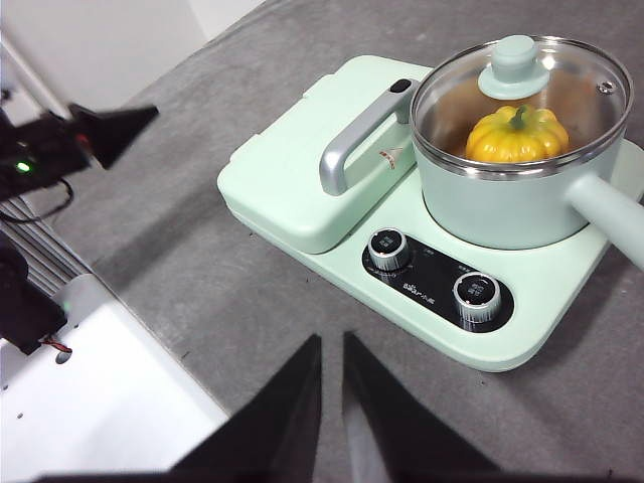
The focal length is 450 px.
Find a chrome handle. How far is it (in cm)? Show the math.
Pixel: (352, 141)
Endpoints: (321, 184), (416, 80)
Span in the image = √((416 - 321)² + (184 - 80)²) = 141 px
Physical span ≈ 13.5 cm
Depth = focal length · physical span / span in the image = 450 · 13.5 / 141 = 43.1 cm
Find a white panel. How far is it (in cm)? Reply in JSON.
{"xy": [112, 404], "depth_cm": 44.7}
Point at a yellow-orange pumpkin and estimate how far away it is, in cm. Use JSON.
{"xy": [515, 134], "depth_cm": 37.3}
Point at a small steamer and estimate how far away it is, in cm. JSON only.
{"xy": [503, 206], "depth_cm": 33.2}
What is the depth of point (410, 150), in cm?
44.7
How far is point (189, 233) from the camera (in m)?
0.577
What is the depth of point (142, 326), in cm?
50.3
